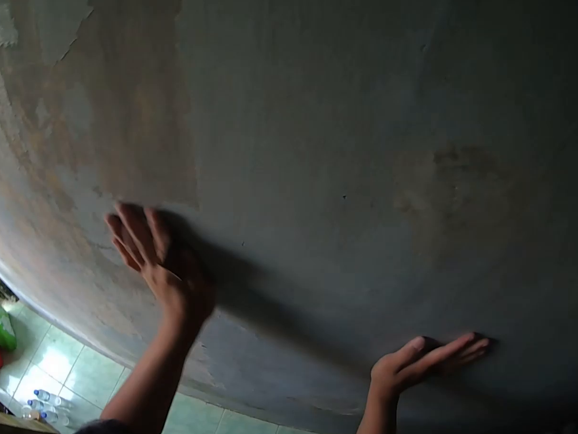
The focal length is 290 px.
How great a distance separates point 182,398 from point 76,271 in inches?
42.47

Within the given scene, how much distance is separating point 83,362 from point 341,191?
5.585ft

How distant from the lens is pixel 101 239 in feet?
1.118

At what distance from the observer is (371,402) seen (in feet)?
1.187

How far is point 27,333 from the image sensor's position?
3.538 feet

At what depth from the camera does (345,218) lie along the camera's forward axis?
0.227 meters

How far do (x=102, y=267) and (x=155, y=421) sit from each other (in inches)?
10.51

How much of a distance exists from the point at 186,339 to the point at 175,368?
5.6 centimetres

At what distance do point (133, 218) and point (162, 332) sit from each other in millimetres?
154

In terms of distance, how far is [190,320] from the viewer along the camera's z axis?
321 mm

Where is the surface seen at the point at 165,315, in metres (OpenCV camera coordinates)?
(-0.149, 0.122, 0.323)

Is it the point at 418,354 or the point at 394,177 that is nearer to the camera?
the point at 394,177

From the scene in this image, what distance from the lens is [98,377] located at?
1.159 meters

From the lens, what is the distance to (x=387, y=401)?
1.154ft

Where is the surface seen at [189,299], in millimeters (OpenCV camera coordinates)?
(-111, 94, 309)

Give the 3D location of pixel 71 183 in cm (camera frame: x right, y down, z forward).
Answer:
(-24.7, -4.3, 26.8)

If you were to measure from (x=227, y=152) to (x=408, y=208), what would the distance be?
0.453ft

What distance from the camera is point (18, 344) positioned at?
3.376 feet

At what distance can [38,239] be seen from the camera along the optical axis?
41.7cm

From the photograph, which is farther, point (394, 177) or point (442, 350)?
point (442, 350)
